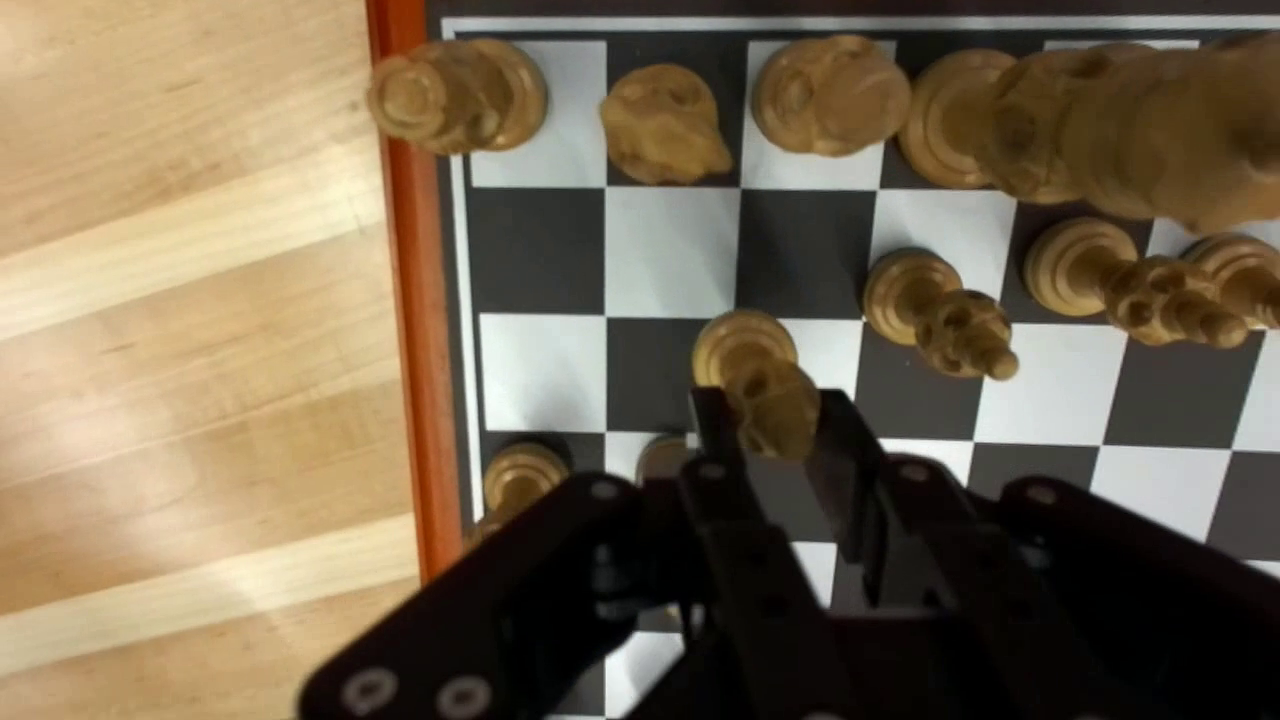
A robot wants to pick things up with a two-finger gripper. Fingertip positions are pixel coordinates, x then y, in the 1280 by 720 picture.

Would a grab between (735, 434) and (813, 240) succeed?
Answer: No

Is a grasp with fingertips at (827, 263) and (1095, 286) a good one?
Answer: No

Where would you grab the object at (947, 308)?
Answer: [[889, 383], [1010, 254]]

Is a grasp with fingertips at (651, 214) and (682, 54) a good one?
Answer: Yes

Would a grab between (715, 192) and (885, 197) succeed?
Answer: No

